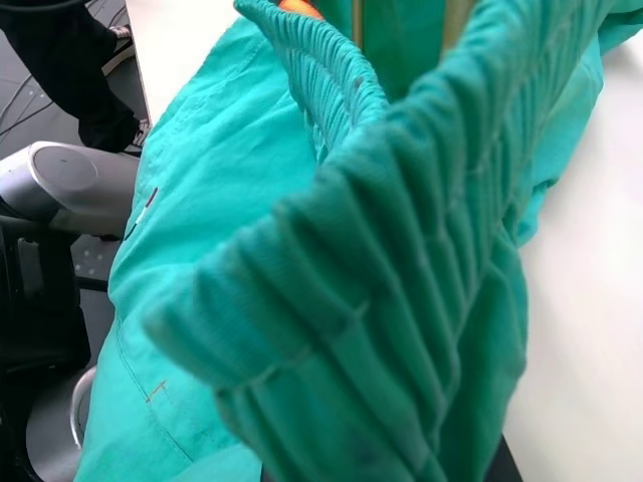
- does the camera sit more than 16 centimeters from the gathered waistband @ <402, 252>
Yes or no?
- No
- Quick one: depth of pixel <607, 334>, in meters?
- 0.186 meters
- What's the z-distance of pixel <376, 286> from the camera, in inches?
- 2.5 inches
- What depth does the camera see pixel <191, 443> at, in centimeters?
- 15.2 centimeters
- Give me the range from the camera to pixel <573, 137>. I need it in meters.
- 0.168 meters
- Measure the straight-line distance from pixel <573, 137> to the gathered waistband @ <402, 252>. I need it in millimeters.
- 148 millimeters
